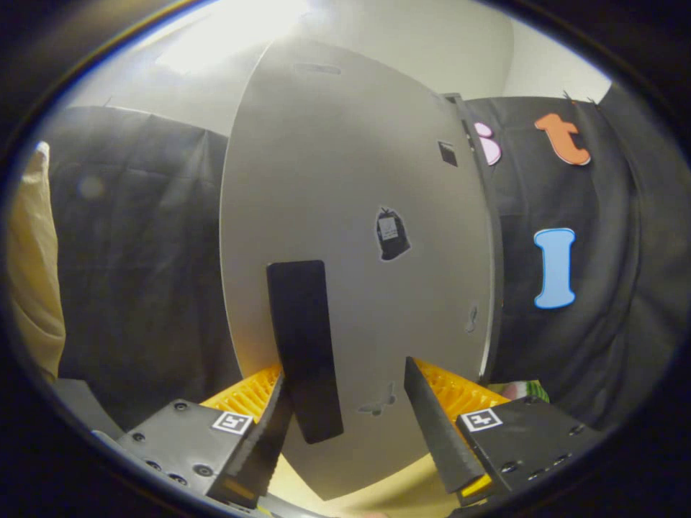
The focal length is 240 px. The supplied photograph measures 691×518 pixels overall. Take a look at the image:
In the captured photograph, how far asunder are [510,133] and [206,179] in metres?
1.201

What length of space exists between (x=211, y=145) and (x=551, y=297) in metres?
1.469

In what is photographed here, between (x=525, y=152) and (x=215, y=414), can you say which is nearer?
(x=215, y=414)

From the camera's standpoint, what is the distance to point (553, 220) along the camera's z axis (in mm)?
516

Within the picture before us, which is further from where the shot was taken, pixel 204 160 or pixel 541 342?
pixel 204 160

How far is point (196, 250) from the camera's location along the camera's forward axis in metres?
0.796

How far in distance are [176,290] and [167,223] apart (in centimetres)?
28.7

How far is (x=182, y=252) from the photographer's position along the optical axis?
2.432 ft

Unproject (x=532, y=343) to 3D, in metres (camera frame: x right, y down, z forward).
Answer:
(0.629, 0.323, 0.561)

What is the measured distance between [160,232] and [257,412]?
34.94 inches

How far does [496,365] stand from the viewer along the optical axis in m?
0.644

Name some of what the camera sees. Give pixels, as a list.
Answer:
- grey shoe cabinet door (353, 180)
- dark sticker (391, 234)

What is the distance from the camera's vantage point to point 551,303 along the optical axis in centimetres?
52.6

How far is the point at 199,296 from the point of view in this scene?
0.796 meters

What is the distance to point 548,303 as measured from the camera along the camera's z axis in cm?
53.4

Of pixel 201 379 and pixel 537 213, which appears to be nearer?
pixel 537 213

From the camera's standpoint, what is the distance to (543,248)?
549 mm

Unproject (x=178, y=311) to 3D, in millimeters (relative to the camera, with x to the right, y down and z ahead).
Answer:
(-633, 218, 707)
